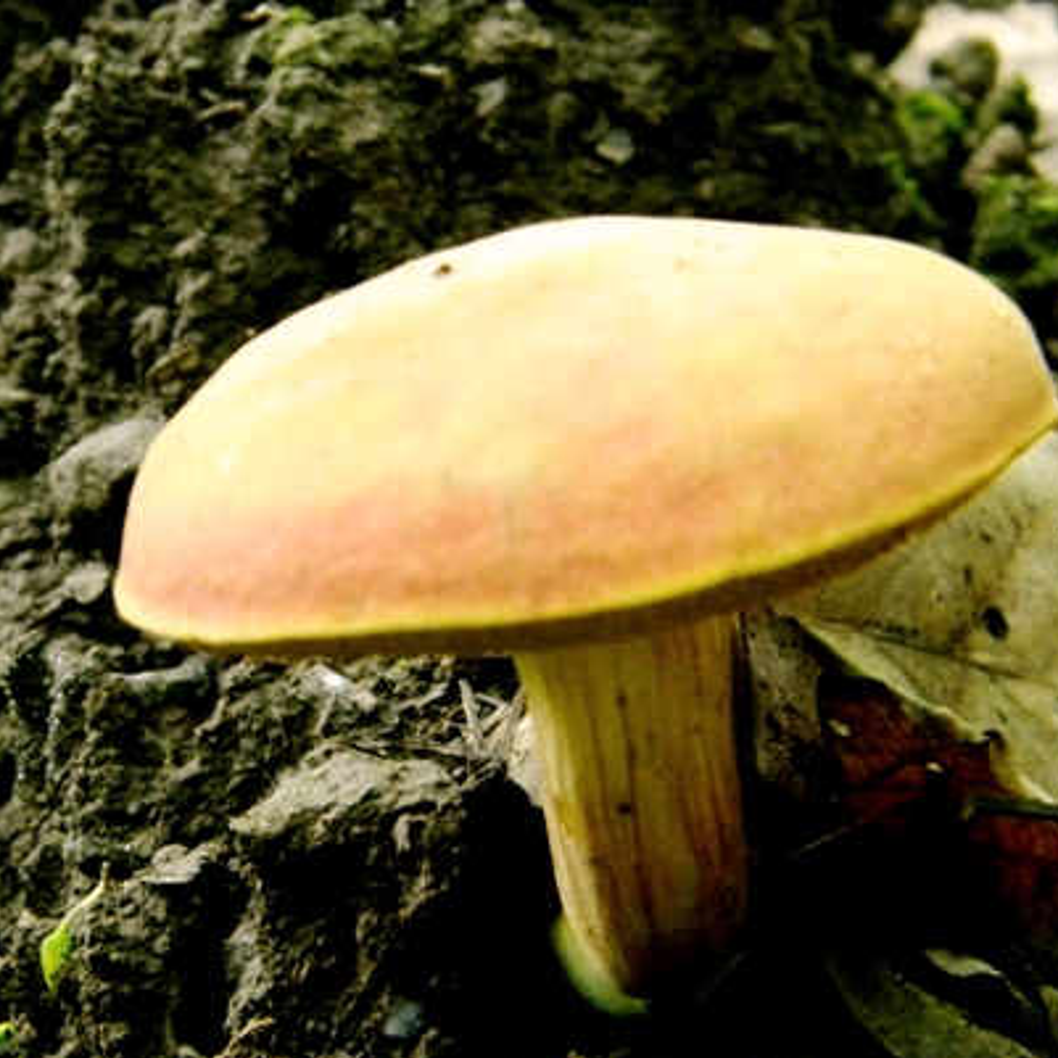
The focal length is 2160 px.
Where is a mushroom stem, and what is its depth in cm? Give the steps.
Pixel: (642, 806)
Endpoints: (631, 642), (647, 1001)
Size in pixels = √((647 − 631)² + (1001 − 642)²) = 359 px
Physical size ≈ 3.0 cm
Depth = focal length × physical size / size in pixels = 2160 × 3.0 / 359 = 18.1 cm
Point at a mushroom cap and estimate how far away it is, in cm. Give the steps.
Pixel: (576, 439)
Endpoints: (125, 534), (1035, 344)
Size in pixels = √((1035 − 125)² + (534 − 344)²) = 930 px
Physical size ≈ 6.4 cm
Depth = focal length × physical size / size in pixels = 2160 × 6.4 / 930 = 14.9 cm
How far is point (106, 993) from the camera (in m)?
0.197
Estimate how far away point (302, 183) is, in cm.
24.5
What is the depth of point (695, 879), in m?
0.185
